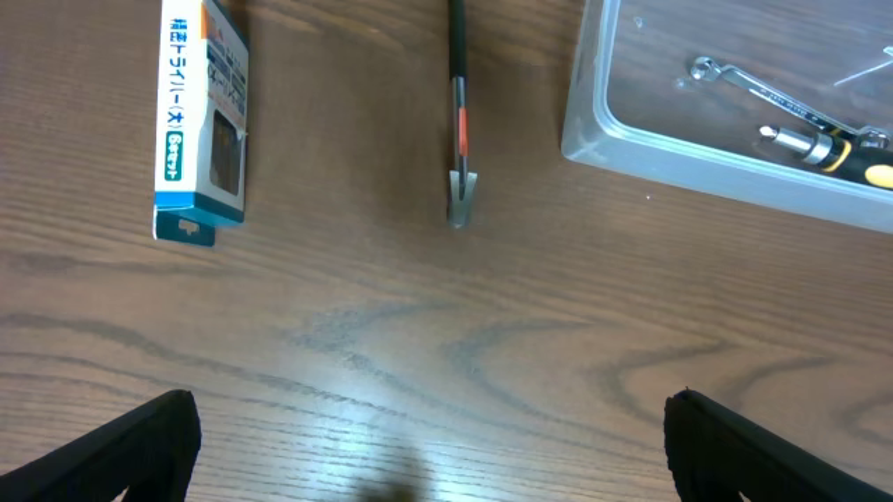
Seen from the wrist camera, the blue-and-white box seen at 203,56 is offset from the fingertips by 13.7 cm to the left.
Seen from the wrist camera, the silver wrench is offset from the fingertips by 33.8 cm to the right.
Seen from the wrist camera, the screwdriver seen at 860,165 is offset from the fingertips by 31.1 cm to the right.
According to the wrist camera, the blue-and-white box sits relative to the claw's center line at 6.0 cm up.
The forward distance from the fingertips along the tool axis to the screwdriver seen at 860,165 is 26.4 cm.
